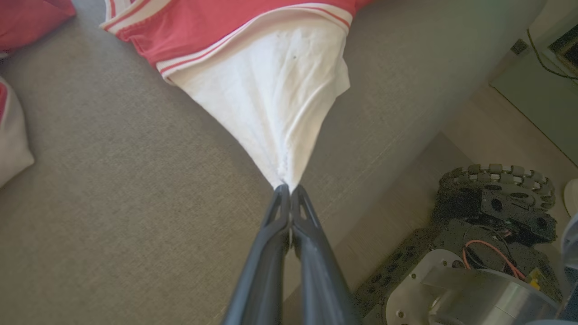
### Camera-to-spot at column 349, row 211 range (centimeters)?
18.8

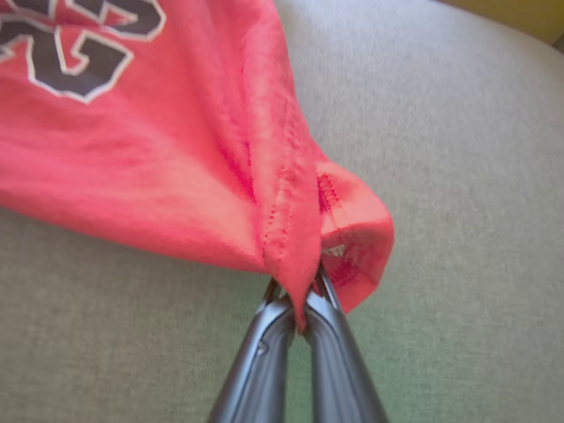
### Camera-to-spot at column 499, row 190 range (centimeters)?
17.3

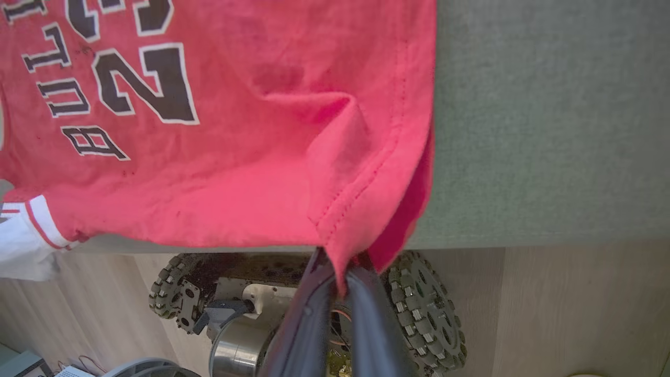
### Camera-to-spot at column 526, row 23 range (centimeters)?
9.4

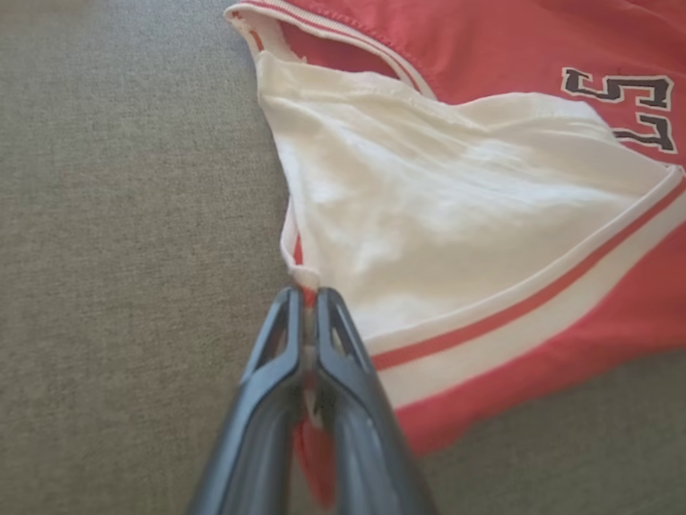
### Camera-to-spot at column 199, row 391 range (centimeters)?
11.6

